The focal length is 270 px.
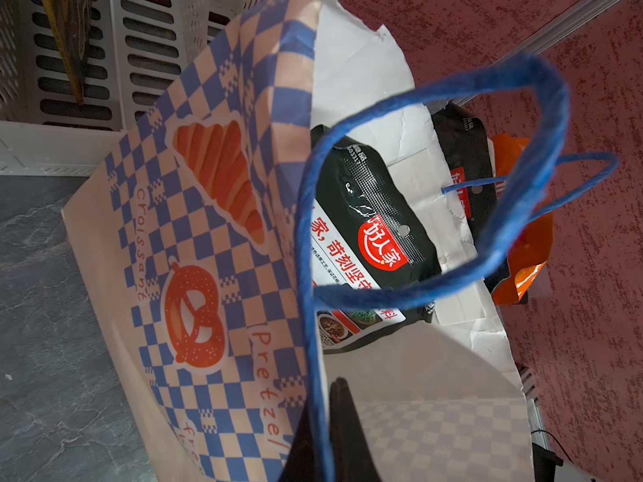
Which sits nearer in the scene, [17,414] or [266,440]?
[266,440]

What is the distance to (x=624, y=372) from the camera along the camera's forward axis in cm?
55.7

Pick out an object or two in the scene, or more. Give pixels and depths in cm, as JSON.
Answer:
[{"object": "blue-and-white checkered bag", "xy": [204, 250], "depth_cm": 13.1}, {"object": "black condiment packet", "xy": [367, 233], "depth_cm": 17.9}]

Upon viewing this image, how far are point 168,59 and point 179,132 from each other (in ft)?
1.06

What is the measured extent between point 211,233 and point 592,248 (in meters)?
0.79

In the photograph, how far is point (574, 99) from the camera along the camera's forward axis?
0.58 meters

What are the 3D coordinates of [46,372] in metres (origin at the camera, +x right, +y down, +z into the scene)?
(-0.252, 0.113, 0.256)

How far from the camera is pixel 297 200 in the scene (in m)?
0.07

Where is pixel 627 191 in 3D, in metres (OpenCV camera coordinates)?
(0.619, -0.094, 0.528)

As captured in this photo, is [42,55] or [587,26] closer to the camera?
[42,55]

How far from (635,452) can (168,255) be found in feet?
3.12

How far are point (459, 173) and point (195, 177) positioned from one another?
239 mm

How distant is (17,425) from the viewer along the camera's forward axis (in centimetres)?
24.1

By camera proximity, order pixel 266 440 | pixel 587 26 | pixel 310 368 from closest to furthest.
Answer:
pixel 310 368, pixel 266 440, pixel 587 26

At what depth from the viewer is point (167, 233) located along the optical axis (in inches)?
5.75

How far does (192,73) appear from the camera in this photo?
0.373 ft

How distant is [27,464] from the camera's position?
0.789 feet

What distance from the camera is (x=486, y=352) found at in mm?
237
